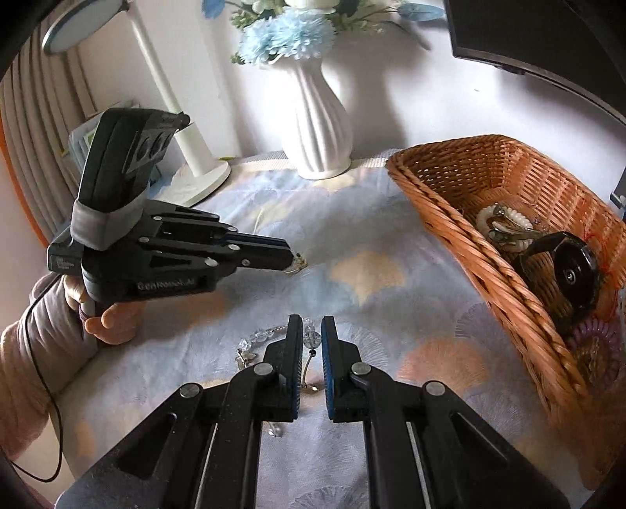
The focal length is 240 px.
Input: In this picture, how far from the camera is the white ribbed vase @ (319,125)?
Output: 9.7 in
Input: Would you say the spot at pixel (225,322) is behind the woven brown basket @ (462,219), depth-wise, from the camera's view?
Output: Yes
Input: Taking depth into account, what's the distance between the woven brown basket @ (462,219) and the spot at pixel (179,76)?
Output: 22.5 in
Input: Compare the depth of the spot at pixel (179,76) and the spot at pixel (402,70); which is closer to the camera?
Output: The spot at pixel (402,70)
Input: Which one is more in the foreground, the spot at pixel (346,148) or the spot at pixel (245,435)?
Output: The spot at pixel (245,435)
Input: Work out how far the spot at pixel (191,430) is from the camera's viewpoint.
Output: 1.9 in
